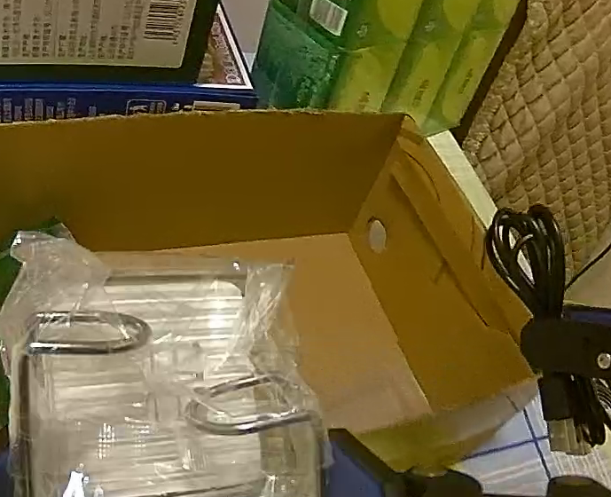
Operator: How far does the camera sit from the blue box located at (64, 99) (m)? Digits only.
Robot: 0.435
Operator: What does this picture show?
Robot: It shows an open cardboard box with a clear, plastic-wrapped object at its left, a bundled black cable on the right, and green and blue packages behind it.
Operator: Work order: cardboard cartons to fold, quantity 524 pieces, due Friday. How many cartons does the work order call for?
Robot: 524 pieces
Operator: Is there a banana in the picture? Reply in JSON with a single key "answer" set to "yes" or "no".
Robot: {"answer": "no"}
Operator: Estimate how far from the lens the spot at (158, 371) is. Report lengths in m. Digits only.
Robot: 0.136
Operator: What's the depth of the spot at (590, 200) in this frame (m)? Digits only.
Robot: 0.966
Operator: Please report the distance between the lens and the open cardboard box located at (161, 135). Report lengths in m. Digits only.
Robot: 0.387
